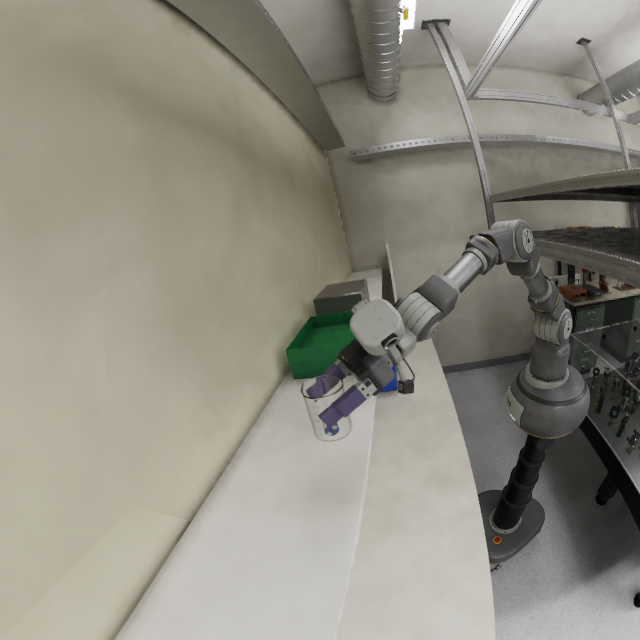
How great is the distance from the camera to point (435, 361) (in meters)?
1.606

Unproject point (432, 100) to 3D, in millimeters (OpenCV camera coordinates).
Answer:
(1154, -2251, 2011)

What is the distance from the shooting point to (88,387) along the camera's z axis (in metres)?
0.282

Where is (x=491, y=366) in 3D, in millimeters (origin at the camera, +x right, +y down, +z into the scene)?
(2048, 555, 2804)

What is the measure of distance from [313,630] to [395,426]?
1034 millimetres

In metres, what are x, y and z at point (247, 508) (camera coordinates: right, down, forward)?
(-0.137, 0.355, 0.420)

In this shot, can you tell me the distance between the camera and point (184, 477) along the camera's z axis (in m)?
0.420

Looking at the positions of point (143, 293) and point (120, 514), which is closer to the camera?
point (120, 514)

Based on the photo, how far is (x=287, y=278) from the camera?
1083 millimetres

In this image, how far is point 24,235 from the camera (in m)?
0.192

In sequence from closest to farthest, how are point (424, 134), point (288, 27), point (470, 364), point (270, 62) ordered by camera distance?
1. point (270, 62)
2. point (288, 27)
3. point (424, 134)
4. point (470, 364)

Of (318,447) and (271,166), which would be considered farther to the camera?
(271,166)

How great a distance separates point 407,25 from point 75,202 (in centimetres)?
245.0

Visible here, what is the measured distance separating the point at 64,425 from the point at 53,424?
0.69 inches

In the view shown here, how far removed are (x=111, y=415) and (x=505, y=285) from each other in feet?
10.572

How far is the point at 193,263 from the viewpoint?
0.552 meters

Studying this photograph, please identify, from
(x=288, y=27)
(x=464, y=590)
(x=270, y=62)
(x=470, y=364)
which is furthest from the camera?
(x=470, y=364)

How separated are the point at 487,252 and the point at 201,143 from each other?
2.427 feet

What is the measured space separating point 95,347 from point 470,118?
2375 millimetres

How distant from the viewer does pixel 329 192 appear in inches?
90.06

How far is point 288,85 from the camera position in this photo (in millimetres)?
1055

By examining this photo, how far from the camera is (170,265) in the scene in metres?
0.482

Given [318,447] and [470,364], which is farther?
[470,364]
